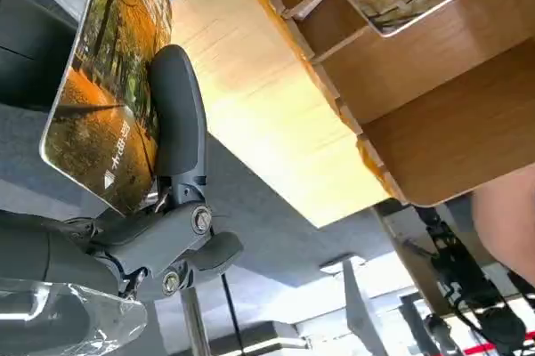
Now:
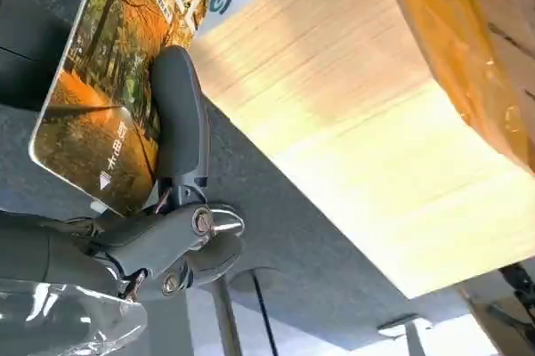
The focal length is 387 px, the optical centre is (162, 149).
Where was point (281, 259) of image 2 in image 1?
[234, 207]
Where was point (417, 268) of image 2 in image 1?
[321, 202]
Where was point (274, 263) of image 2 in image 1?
[227, 212]
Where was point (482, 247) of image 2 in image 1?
[369, 184]
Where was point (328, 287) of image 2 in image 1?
[276, 231]
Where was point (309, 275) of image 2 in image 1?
[259, 221]
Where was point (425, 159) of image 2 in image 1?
[314, 116]
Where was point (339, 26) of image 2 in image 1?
[236, 19]
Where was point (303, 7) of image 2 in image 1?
[208, 6]
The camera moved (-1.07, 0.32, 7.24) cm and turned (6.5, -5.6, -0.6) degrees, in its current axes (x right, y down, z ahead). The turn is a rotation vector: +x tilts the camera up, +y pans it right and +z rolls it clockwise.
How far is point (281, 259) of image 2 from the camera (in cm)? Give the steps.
In image 1: (234, 207)
Lens distortion: small
Corrected for the turn = (234, 207) rotated by (-6.5, 5.6, 0.6) degrees = (275, 256)
Parallax in x = 275 - 281 = -6 px, too small to triangulate
Depth ~ 198.3 cm
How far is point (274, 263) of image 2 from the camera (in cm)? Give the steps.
In image 1: (227, 212)
Lens distortion: small
Corrected for the turn = (227, 212) rotated by (-6.5, 5.6, 0.6) degrees = (268, 261)
Parallax in x = 268 - 274 = -6 px, too small to triangulate
Depth ~ 200.6 cm
